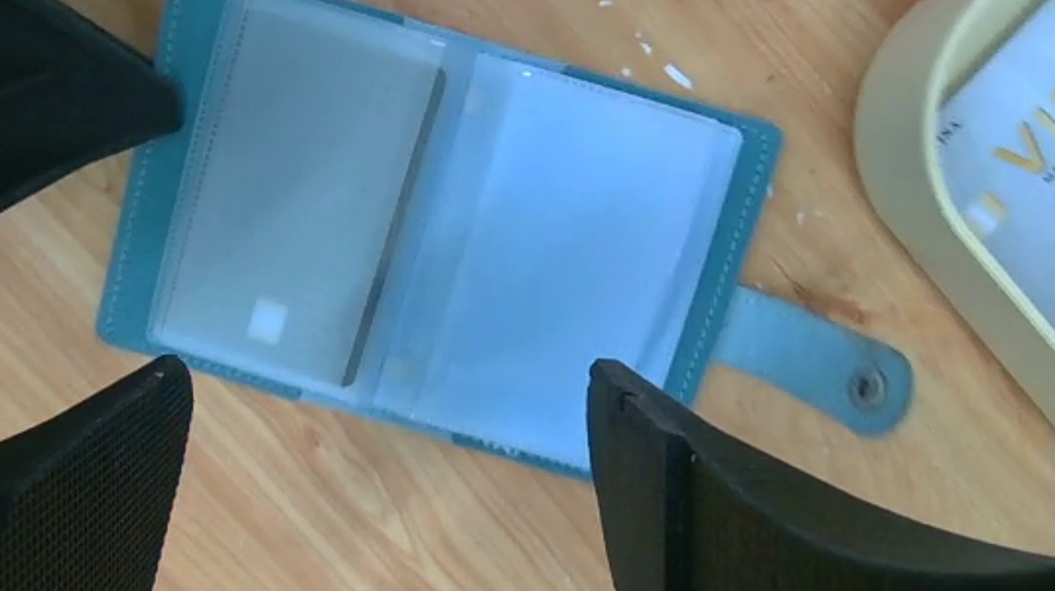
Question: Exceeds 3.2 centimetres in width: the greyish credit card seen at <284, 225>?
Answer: yes

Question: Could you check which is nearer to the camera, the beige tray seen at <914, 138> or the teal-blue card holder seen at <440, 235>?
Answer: the beige tray

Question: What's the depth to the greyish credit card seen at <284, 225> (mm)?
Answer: 222 millimetres

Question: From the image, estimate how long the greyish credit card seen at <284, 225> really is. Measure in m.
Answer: 0.096 metres

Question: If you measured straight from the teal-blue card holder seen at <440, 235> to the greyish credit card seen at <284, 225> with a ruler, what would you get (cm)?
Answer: 4.1 centimetres

